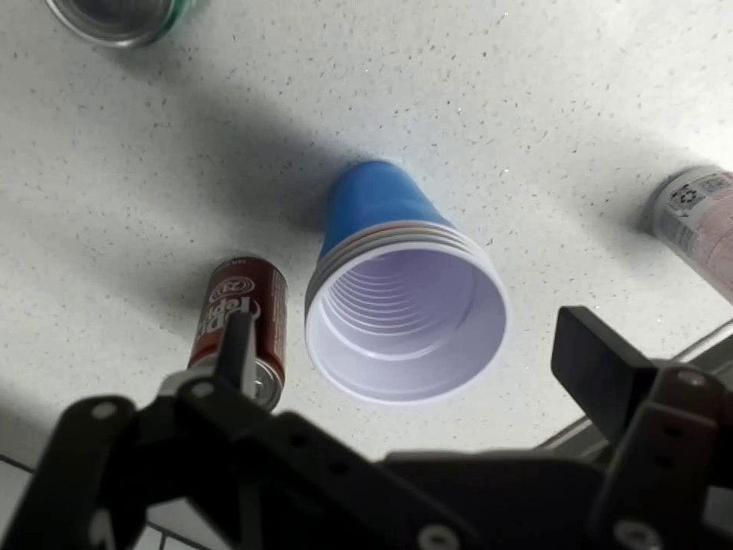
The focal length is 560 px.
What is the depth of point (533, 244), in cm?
38.6
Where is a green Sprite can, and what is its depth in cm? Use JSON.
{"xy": [120, 24], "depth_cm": 22.0}
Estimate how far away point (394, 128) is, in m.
0.348
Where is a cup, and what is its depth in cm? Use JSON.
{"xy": [405, 299], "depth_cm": 32.0}
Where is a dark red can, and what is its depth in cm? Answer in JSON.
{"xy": [249, 287], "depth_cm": 36.0}
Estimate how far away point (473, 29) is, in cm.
31.8
